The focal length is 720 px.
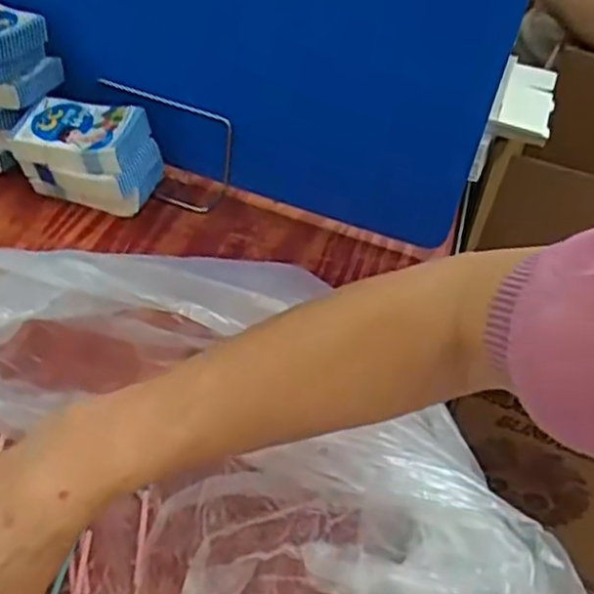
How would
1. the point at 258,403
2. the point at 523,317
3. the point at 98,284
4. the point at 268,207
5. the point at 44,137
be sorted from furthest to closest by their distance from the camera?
the point at 268,207 → the point at 44,137 → the point at 98,284 → the point at 258,403 → the point at 523,317

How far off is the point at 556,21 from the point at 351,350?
865 mm

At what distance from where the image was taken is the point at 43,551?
1.071 feet

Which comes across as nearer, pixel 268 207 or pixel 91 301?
pixel 91 301

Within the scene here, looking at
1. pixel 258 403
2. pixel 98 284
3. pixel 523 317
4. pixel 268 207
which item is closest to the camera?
pixel 523 317

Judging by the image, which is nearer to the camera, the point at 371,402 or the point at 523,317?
the point at 523,317

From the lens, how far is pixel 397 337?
0.35 m

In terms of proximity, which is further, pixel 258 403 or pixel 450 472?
pixel 450 472

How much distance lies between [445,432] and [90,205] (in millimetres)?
389

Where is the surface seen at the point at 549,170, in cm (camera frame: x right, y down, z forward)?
(25.5, -12.8, 74.2)

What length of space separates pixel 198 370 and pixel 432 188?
80.2 cm

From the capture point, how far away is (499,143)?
742mm

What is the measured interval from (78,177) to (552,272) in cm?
44.3

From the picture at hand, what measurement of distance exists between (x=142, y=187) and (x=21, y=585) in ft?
1.29

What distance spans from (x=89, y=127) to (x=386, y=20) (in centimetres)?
30.6

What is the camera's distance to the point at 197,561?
38.7 centimetres

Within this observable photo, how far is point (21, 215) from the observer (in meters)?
0.63

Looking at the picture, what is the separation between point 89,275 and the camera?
15.62 inches

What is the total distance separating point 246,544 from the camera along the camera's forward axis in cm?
39.3

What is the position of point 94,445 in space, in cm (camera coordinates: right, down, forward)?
(-9.4, 6.9, 32.7)

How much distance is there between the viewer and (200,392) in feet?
1.13

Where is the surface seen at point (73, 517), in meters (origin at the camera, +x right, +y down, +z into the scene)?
(-0.105, 0.103, 0.329)

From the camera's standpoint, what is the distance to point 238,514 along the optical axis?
0.41 m
